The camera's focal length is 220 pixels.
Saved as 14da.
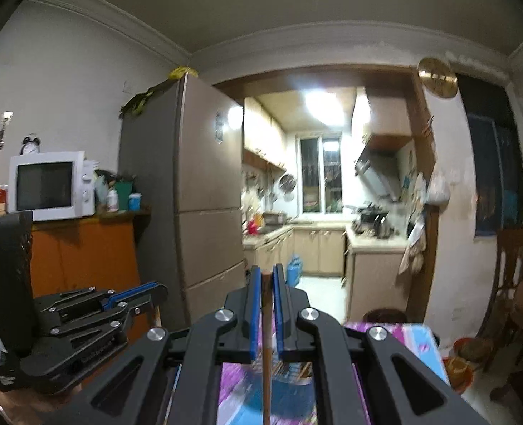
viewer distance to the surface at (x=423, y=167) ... 121 cm
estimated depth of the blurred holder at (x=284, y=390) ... 28 cm
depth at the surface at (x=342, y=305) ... 215 cm
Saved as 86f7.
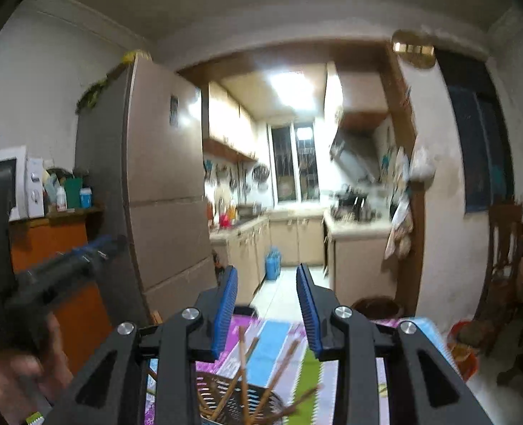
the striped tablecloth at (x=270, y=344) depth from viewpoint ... 48 cm
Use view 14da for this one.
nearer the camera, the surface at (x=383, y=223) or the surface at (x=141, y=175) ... The surface at (x=141, y=175)
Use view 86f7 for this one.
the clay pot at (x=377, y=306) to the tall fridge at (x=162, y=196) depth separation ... 43 cm
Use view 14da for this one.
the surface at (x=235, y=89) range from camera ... 161 cm
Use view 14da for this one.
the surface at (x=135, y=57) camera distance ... 113 cm
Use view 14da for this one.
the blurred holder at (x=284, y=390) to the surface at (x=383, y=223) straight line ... 190 cm
